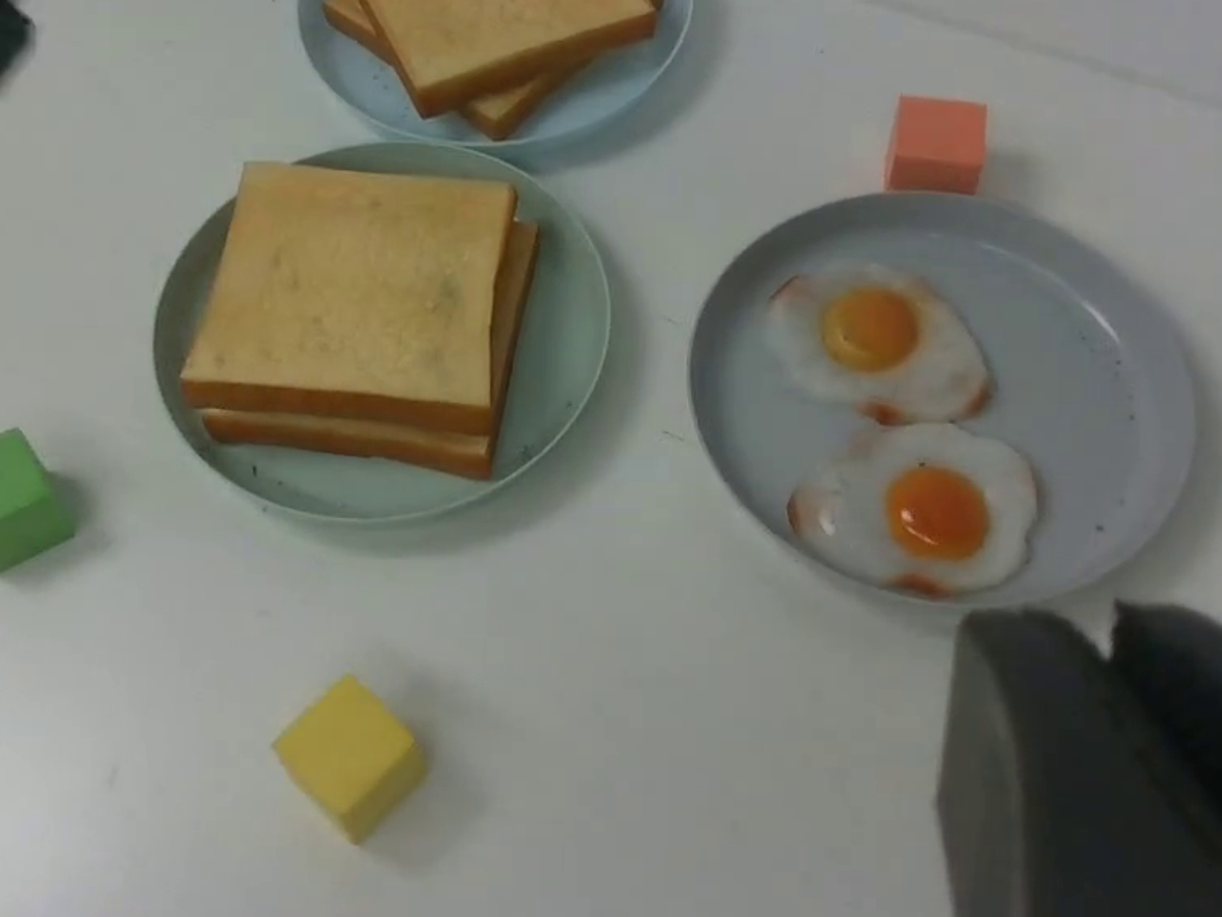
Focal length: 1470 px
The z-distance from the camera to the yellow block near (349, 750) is 48.5 centimeters.
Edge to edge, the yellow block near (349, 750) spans 4.5 centimeters.
